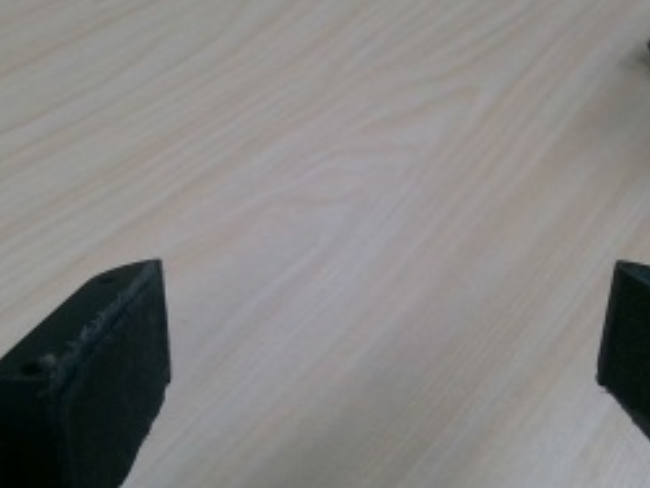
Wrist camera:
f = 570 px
How far do you reckon the spot at pixel 1,402 is from the spot at pixel 121,250 (millimeters)? Number only.
166
Distance from the spot at pixel 520,229 to the spot at pixel 310,386 (millimeters)? Number only.
116
Now find how far the spot at pixel 179,295 is from the spot at pixel 444,9. Answer in millimeters. Number only.
232
Tell me if the spot at pixel 318,163 is beyond 200 millimetres from the camera. (Y/N)
Y
